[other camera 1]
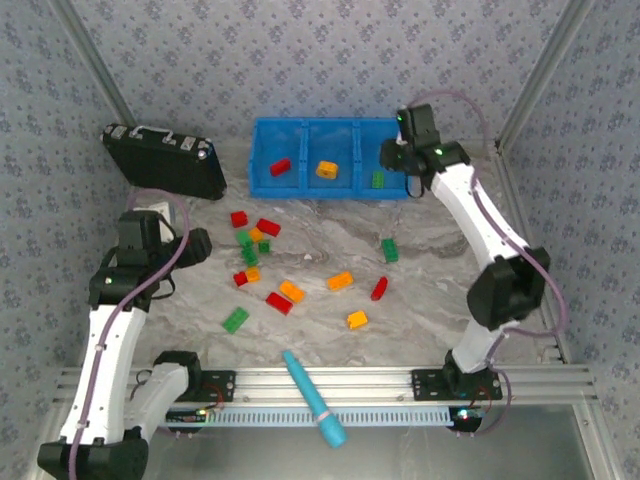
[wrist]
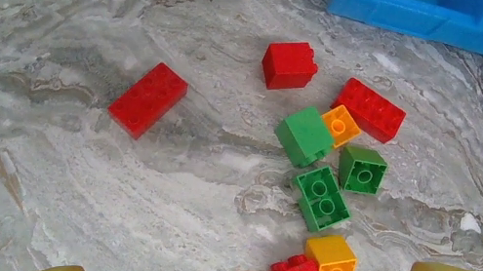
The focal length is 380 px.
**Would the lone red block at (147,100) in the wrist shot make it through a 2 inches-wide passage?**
yep

